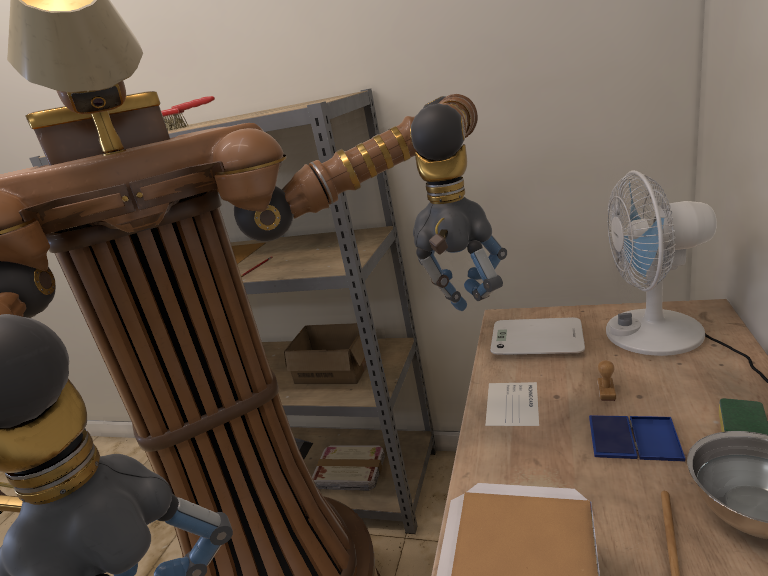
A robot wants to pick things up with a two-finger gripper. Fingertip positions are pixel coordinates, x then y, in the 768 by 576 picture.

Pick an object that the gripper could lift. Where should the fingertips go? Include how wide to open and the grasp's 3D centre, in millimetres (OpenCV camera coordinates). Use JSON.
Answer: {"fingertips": [[587, 433], [639, 437]], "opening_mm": 89, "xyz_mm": [425, 273, 947]}

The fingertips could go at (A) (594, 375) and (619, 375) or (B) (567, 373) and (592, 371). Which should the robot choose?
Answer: A

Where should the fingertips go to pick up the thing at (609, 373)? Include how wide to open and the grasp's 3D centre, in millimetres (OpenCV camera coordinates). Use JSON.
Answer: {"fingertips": [[593, 374], [619, 374]], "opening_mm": 50, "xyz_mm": [454, 177, 1044]}

